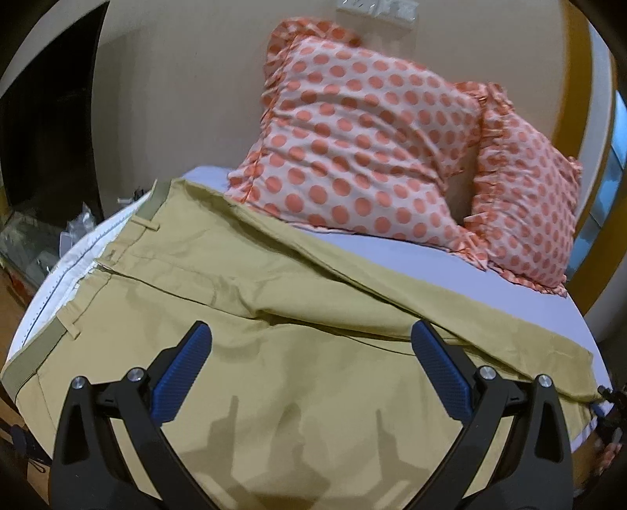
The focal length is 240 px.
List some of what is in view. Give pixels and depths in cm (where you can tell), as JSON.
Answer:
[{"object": "bed", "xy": [449, 260], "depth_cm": 38.4}, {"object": "khaki pants", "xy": [297, 334], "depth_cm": 20.2}, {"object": "waistband", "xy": [28, 362]}]

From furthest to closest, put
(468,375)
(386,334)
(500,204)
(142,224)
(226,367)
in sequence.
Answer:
(500,204) → (142,224) → (386,334) → (226,367) → (468,375)

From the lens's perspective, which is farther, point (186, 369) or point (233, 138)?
point (233, 138)

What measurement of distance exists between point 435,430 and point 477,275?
12.73 inches

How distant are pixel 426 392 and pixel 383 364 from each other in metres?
0.053

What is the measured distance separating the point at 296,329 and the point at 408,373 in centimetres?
11.3

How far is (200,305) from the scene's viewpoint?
20.1 cm

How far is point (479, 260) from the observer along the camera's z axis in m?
0.397

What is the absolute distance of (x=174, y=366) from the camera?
0.229 ft

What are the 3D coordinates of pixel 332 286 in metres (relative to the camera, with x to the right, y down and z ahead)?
(0.022, 0.031, 0.252)

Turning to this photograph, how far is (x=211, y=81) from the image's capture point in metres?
0.419

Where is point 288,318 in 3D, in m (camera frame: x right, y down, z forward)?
(-0.021, 0.055, 0.212)

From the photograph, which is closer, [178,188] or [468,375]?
[468,375]

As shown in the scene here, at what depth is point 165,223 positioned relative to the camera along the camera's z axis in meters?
0.287

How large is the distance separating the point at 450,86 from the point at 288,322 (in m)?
0.529

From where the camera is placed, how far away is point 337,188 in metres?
0.358

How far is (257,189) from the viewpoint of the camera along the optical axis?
36.6 centimetres

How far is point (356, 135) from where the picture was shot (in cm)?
36.8
